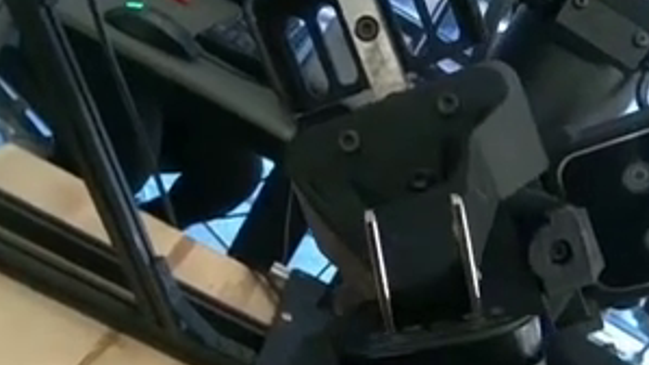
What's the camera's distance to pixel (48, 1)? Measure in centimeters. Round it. The camera is 48 centimeters from pixel (48, 1).
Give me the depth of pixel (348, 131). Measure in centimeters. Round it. Roughly 17 centimeters.
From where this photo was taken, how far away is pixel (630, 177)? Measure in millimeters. Roughly 194 millimeters.
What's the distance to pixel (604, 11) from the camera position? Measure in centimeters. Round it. It's 24 centimeters away.
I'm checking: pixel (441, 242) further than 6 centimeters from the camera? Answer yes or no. Yes.
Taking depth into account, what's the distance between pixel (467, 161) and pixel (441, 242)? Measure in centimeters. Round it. Roughly 3 centimeters in a straight line.
